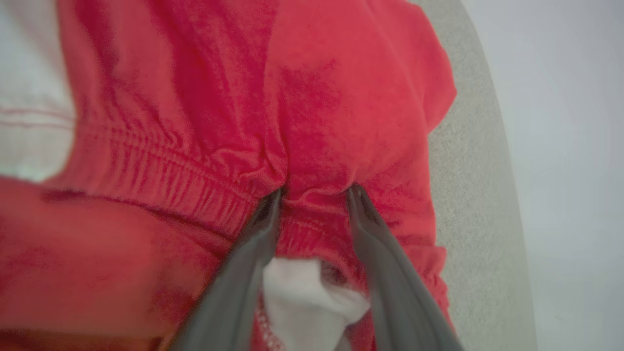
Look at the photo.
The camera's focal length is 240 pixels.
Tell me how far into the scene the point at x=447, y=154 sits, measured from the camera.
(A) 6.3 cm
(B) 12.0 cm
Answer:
(B) 12.0 cm
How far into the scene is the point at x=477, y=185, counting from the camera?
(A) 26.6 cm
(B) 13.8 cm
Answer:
(B) 13.8 cm
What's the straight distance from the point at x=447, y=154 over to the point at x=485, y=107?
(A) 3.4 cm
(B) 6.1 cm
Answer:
(B) 6.1 cm
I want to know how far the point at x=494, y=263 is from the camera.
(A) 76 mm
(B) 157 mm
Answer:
(B) 157 mm
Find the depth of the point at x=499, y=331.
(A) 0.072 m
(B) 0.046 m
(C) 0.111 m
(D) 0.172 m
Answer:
(D) 0.172 m
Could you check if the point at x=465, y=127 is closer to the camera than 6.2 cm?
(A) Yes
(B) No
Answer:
(B) No
